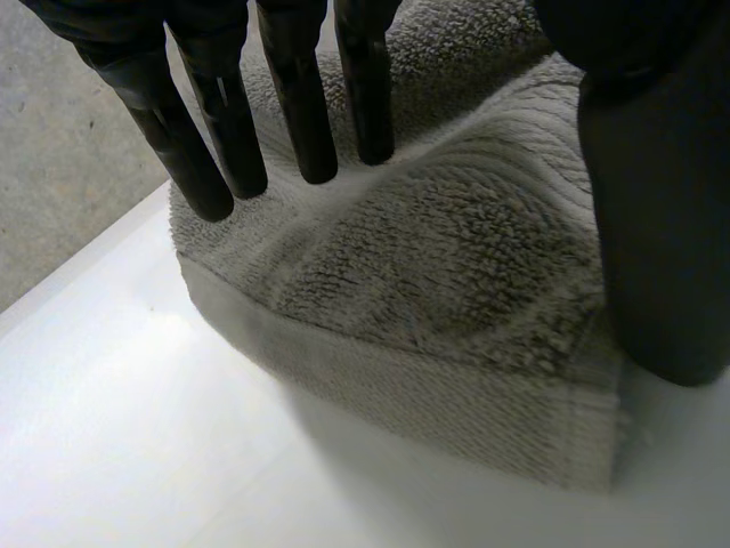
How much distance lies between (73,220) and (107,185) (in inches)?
2.32

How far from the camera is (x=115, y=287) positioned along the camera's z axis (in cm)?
30.9

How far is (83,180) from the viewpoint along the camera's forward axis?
53.2 cm

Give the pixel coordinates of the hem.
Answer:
[435, 399]

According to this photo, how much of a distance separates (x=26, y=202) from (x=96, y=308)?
32.0 cm

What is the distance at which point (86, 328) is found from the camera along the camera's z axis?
0.273 m

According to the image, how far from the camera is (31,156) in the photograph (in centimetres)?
50.2

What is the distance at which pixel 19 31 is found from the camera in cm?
46.7

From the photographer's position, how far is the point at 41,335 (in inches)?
12.55

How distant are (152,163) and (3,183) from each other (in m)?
0.155

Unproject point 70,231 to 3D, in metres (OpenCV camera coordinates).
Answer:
(-0.360, -0.057, 0.540)

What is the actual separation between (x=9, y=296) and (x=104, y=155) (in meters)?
0.202

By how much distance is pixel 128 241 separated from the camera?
1.326 ft

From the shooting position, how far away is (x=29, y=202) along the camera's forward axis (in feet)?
1.683

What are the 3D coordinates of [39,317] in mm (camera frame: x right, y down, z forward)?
(-263, 32, 358)
